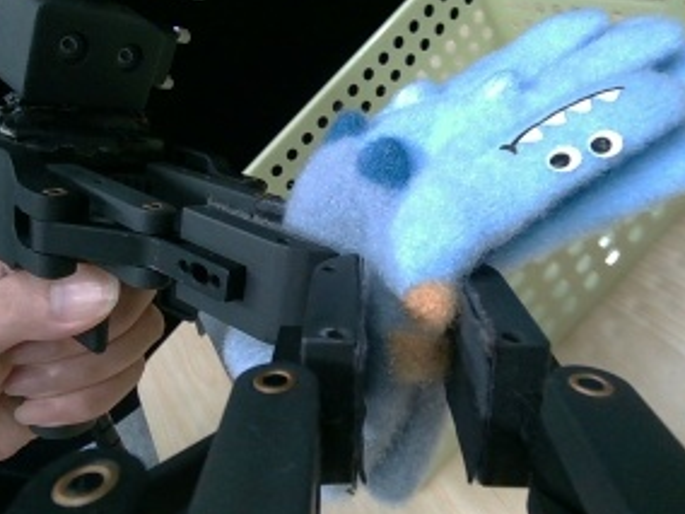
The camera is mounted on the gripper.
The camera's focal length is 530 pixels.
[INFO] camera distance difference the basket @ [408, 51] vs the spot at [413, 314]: 27 cm
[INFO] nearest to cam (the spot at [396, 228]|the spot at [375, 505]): The spot at [396, 228]
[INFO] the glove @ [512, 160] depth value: 9 cm
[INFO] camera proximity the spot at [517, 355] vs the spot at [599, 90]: The spot at [517, 355]
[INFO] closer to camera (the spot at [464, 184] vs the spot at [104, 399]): The spot at [464, 184]
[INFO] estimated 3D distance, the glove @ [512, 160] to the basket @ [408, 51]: 30 cm
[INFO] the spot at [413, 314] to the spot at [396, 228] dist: 2 cm
